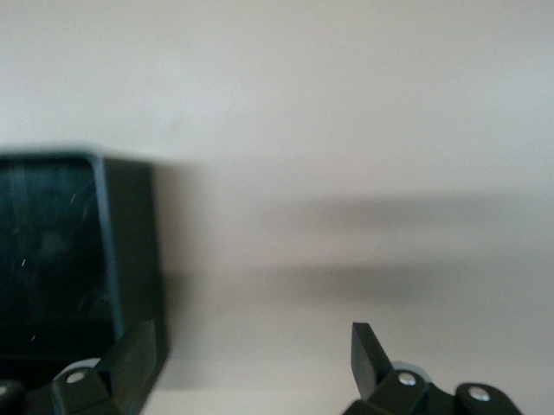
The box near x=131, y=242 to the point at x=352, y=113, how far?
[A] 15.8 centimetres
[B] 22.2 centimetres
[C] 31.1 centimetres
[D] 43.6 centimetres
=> B
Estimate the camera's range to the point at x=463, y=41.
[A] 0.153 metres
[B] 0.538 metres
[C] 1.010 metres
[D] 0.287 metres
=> D
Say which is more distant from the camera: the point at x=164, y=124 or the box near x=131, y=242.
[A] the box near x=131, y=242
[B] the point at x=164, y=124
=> B
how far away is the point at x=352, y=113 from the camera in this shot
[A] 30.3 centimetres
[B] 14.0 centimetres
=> A
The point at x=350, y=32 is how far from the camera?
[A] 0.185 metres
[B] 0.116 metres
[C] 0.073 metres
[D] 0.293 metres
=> D
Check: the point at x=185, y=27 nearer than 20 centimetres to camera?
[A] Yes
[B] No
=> B
